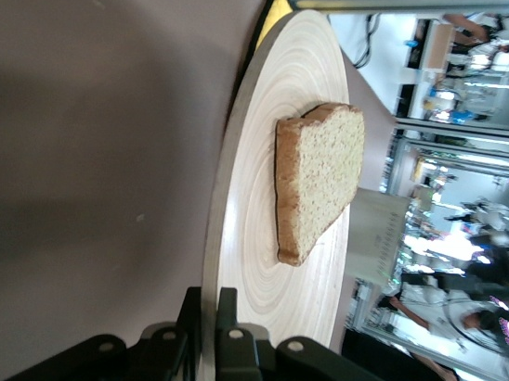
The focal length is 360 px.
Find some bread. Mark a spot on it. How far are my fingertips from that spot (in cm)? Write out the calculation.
Where the fingertips would meet: pixel (210, 322), depth ≈ 16.4 cm
Bread: pixel (319, 178), depth ≈ 25.7 cm
Forward = object depth - fingertip depth = 25.7 - 16.4 = 9.3 cm
Right of the fingertips ≈ 7.1 cm
Down from the fingertips ≈ -6.8 cm
Distance = √(forward² + right² + down²) = √(9.3² + 7.1² + (-6.8)²) = 13.5 cm
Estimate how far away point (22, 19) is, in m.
0.213
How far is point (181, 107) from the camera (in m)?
0.352
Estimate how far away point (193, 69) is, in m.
0.355
